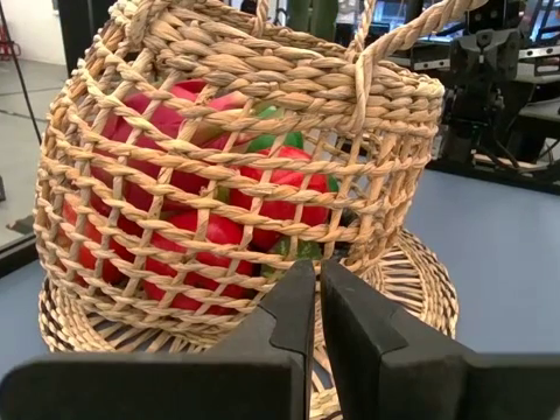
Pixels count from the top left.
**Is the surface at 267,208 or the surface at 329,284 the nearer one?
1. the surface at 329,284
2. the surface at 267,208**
1

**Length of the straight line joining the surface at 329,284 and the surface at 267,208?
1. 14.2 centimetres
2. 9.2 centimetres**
1

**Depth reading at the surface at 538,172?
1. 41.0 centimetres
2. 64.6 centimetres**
2

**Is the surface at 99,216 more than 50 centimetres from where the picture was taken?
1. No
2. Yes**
1

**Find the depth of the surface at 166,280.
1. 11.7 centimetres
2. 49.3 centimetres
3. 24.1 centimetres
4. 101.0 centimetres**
3

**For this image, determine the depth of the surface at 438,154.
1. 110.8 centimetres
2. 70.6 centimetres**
2

